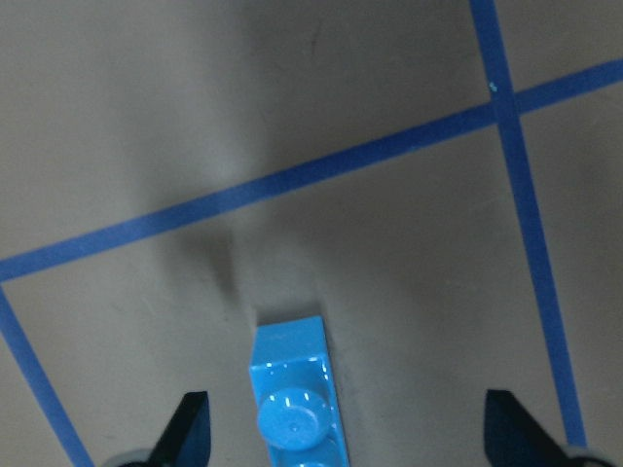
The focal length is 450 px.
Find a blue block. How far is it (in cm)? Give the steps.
Pixel: (299, 425)
Endpoints: (257, 404), (335, 391)
Size in pixels = sqrt((335 - 257)^2 + (404 - 391)^2) = 79 px
Real size: about 3.1 cm
Distance from the camera = focal length * real size / size in pixels = 450 * 3.1 / 79 = 17.7 cm
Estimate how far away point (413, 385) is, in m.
0.217
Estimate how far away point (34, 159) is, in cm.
18.5
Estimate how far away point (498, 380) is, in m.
0.219
